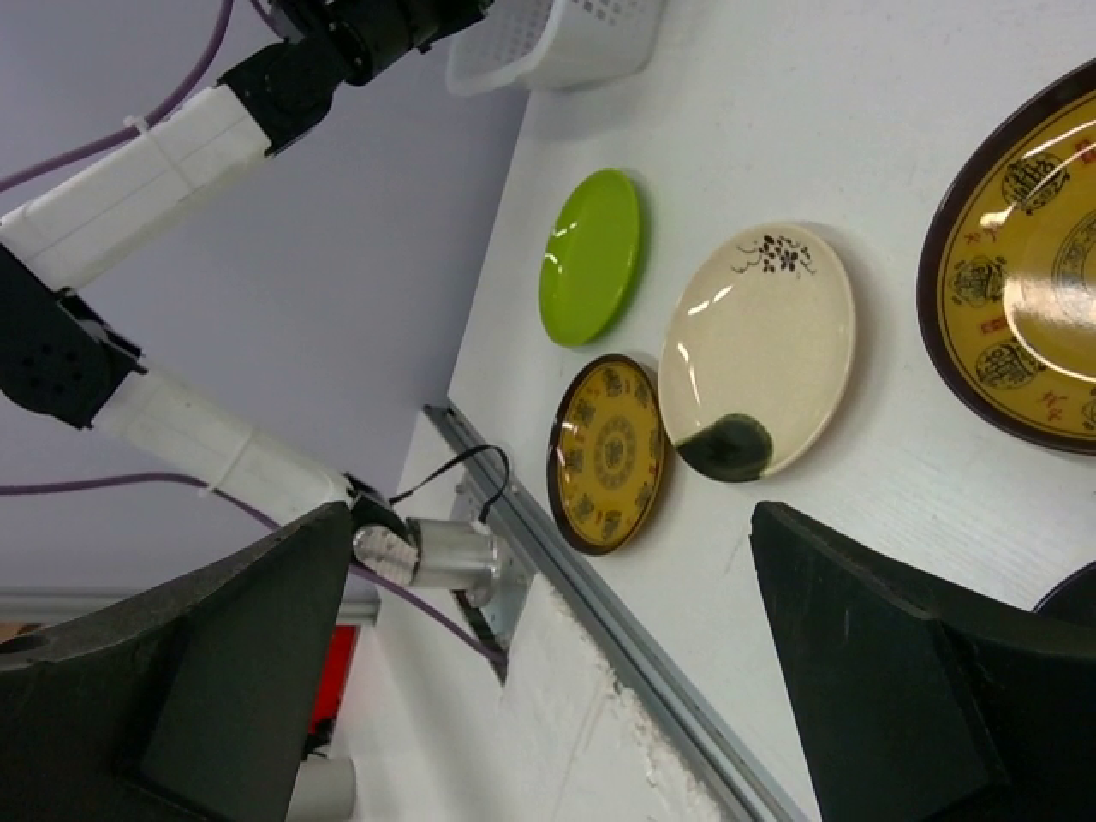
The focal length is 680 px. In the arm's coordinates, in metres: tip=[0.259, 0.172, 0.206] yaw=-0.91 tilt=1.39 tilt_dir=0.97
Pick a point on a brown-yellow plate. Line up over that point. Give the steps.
Brown-yellow plate: pixel (607, 446)
Going straight down, the gripper lands at: (1045, 579)
Error right in the picture ≈ -0.274 m
Error up in the picture ≈ 0.135 m
Picture right, in the arm's axes = (cos(yaw), sin(yaw)) = (cos(-0.91), sin(-0.91)) = (0.614, -0.790)
Picture up, in the arm's axes = (-sin(yaw), cos(yaw)) = (0.790, 0.614)
Move = error right * picture right + error up * picture up = -0.274 * (0.614, -0.790) + 0.135 * (0.790, 0.614) = (-0.062, 0.299) m
New position = tip + move = (0.259, 0.172) + (-0.062, 0.299) = (0.197, 0.471) m
Distance to move = sqrt((-0.062)^2 + 0.299^2) = 0.305 m
Lined up to begin with (within 0.02 m)? 0.305 >= 0.02, so no
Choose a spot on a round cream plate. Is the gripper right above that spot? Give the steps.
Round cream plate: pixel (756, 367)
Going straight down, the gripper lands at: (1045, 579)
Error right in the picture ≈ -0.121 m
Error up in the picture ≈ 0.139 m
Picture right, in the arm's axes = (cos(yaw), sin(yaw)) = (cos(-0.91), sin(-0.91)) = (0.614, -0.790)
Picture up, in the arm's axes = (-sin(yaw), cos(yaw)) = (0.790, 0.614)
Move = error right * picture right + error up * picture up = -0.121 * (0.614, -0.790) + 0.139 * (0.790, 0.614) = (0.036, 0.181) m
New position = tip + move = (0.259, 0.172) + (0.036, 0.181) = (0.295, 0.353) m
Distance to move = sqrt(0.036^2 + 0.181^2) = 0.185 m
Lined up (within 0.02 m)? 0.185 >= 0.02, so no
